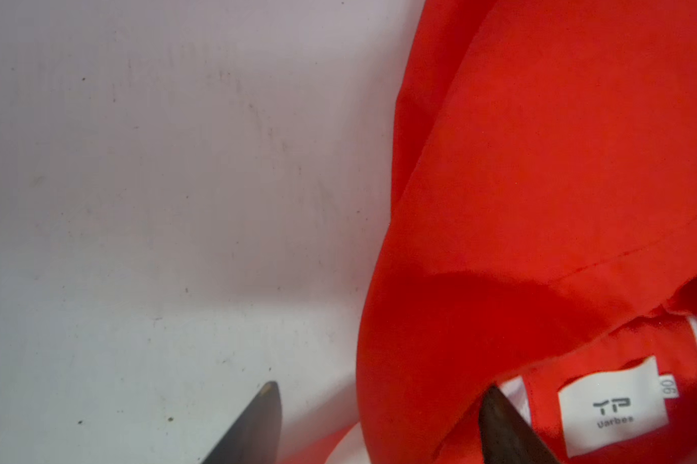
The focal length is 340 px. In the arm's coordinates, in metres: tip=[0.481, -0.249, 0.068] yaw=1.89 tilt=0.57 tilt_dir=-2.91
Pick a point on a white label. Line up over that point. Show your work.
White label: at (611, 404)
Where the gripper would land: (367, 349)
Gap right in the picture ≈ 0.100 m
Gap up in the picture ≈ -0.020 m
Picture right, in the arm's axes = (cos(yaw), sin(yaw)) = (cos(1.89), sin(1.89)) = (-0.314, 0.949)
Picture up, in the arm's axes = (-sin(yaw), cos(yaw)) = (-0.949, -0.314)
Move = gap right × picture right + gap up × picture up = 0.100 × (-0.314, 0.949) + (-0.020) × (-0.949, -0.314) = (-0.012, 0.101) m
Goal = tip + move = (0.481, -0.249) + (-0.012, 0.101) = (0.469, -0.148) m
Distance to move = √((-0.012)² + 0.101²) = 0.102 m
Lined up to begin with (within 0.02 m)? 0.102 ≥ 0.02, so no
